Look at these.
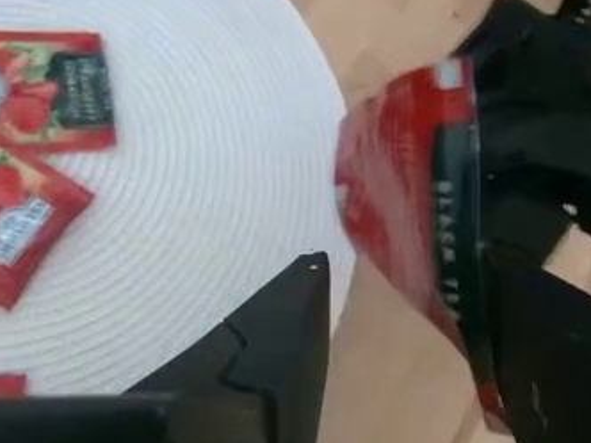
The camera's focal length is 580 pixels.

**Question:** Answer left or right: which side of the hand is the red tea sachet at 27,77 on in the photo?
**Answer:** left

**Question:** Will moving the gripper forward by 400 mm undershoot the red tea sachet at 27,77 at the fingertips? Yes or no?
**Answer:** No.

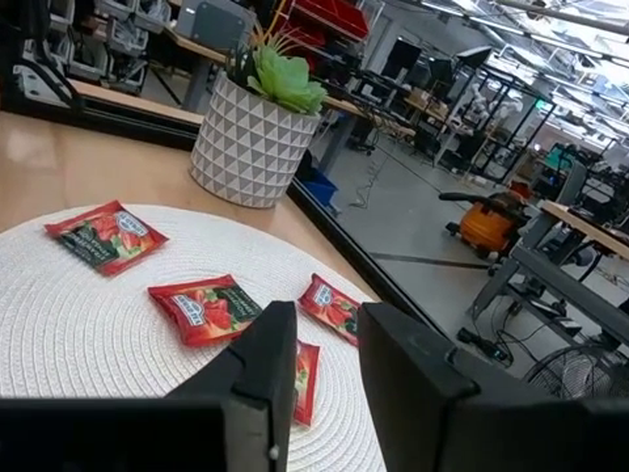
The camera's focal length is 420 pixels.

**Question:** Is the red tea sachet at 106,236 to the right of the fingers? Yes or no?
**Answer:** No.

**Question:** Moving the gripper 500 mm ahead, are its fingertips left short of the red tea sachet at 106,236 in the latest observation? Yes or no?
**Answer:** No.

